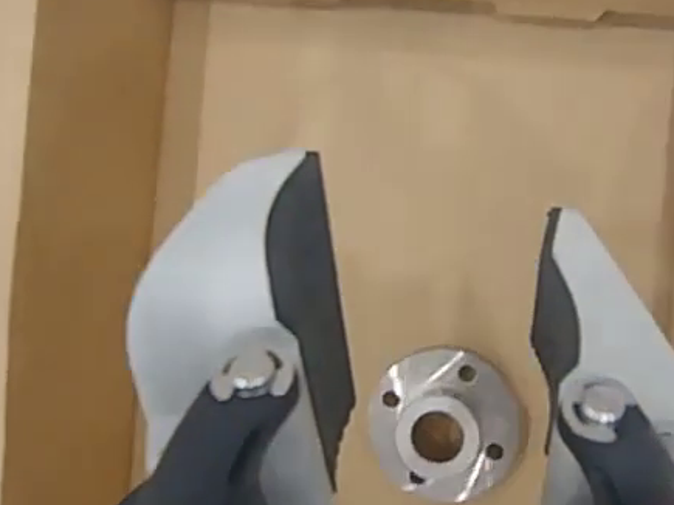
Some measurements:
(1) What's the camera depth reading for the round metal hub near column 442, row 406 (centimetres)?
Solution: 26
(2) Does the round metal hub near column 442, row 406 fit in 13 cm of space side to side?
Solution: yes
